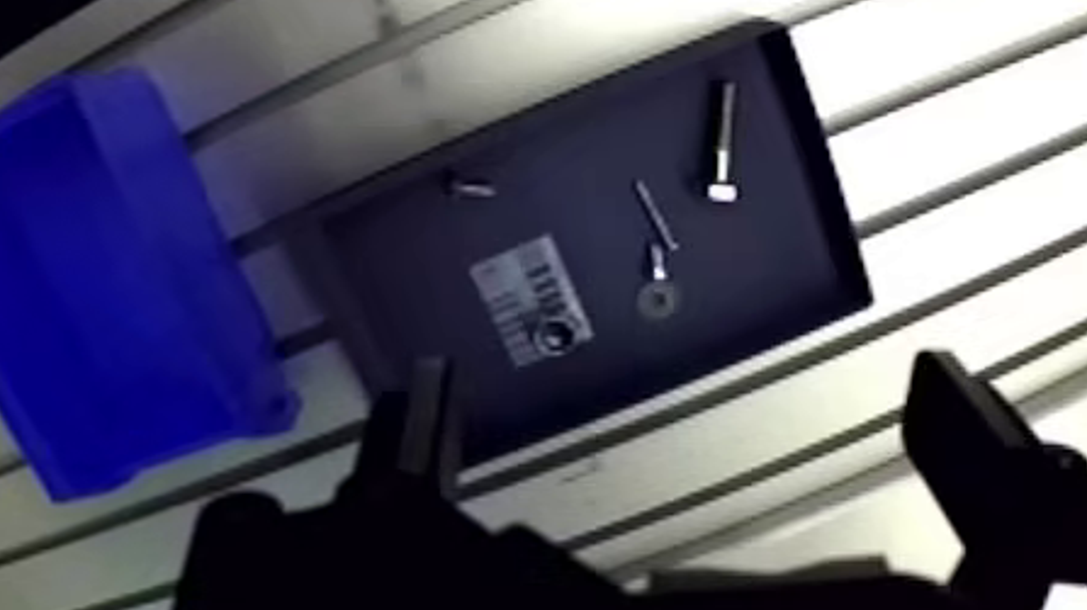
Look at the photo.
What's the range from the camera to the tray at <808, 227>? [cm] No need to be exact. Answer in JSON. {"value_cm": 38}
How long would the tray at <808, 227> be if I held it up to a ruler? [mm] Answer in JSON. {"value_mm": 208}
